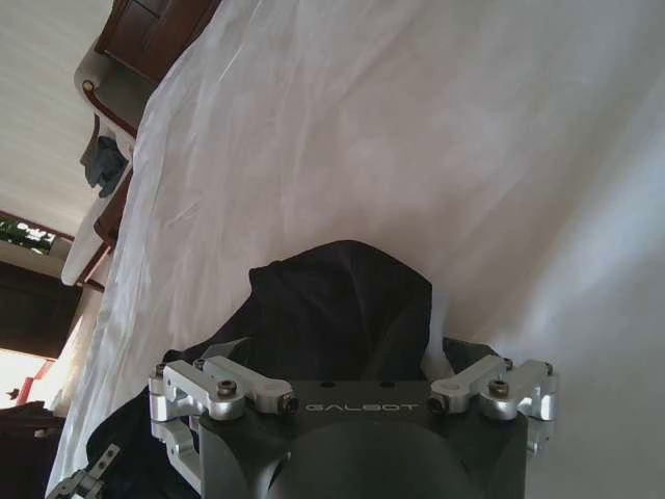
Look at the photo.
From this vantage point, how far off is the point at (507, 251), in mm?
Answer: 198 millimeters
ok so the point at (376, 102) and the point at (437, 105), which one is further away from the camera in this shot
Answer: the point at (376, 102)
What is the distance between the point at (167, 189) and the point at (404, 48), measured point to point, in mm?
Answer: 498 millimeters
